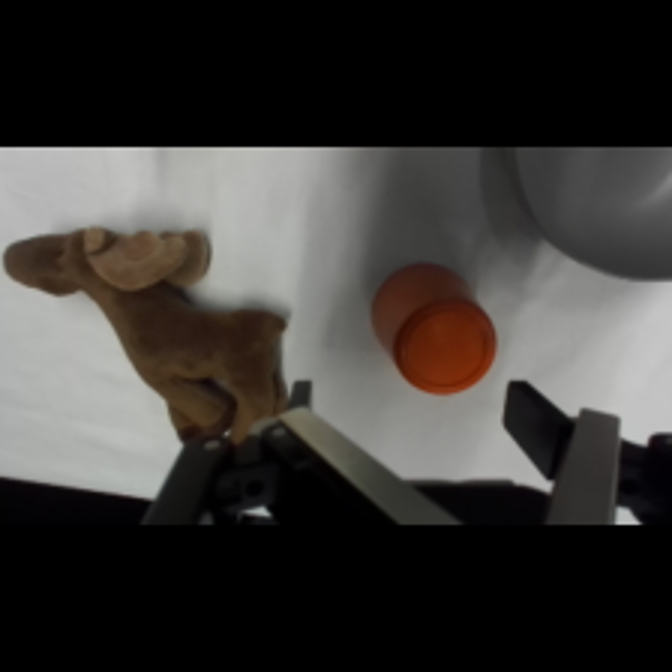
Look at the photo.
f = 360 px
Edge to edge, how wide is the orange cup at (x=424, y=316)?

6 centimetres

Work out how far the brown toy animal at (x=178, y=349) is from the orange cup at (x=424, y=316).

16 centimetres

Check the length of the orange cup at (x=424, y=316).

9 centimetres

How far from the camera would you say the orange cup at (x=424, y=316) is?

21 centimetres

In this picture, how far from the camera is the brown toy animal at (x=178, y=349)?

24 centimetres

